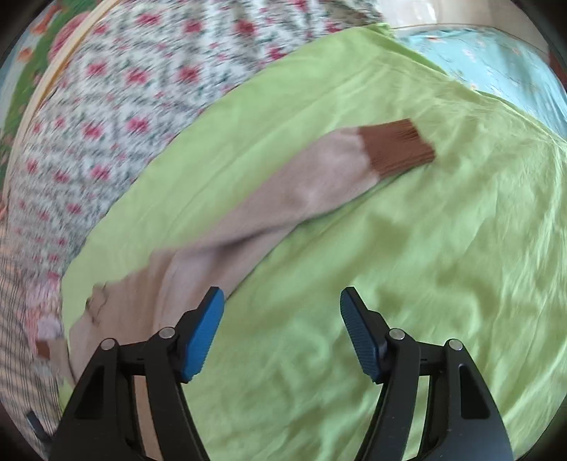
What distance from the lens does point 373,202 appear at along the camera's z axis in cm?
15.1

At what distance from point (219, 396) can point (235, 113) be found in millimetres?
357

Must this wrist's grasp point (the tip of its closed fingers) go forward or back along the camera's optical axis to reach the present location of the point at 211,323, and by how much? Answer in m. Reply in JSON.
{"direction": "back", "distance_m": 0.038}

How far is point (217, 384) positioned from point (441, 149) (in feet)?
0.901

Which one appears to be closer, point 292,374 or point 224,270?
point 292,374

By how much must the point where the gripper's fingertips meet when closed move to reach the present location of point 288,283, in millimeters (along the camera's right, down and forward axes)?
(4, -1, 26)

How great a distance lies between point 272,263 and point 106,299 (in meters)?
0.400

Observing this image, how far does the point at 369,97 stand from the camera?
20.8 centimetres

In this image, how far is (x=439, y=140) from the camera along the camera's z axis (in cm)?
14.7

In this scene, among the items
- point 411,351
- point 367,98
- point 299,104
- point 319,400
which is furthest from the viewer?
point 299,104

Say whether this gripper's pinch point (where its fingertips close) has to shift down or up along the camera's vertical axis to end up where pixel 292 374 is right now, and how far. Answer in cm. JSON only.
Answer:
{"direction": "down", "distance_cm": 5.7}

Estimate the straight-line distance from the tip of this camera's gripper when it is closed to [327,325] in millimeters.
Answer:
36

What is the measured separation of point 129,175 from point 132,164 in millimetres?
25

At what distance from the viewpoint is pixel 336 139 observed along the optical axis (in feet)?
0.612

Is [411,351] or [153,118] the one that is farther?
[153,118]

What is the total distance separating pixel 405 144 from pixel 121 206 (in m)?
0.488

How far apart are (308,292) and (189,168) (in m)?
0.275

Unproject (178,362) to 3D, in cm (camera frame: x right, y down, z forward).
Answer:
(-3.6, 4.5, 6.1)

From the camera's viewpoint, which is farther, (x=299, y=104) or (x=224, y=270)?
(x=299, y=104)

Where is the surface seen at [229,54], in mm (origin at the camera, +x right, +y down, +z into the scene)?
(-88, -303, 267)

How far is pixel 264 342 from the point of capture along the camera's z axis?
144mm

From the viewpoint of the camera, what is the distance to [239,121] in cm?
28.7

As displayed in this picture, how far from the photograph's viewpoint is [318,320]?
134 mm

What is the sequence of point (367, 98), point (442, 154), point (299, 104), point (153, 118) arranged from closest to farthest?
1. point (442, 154)
2. point (367, 98)
3. point (299, 104)
4. point (153, 118)

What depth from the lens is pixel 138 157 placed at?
1.158 feet

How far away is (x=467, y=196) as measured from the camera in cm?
11.5

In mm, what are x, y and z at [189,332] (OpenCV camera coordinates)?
(-36, 39, 74)
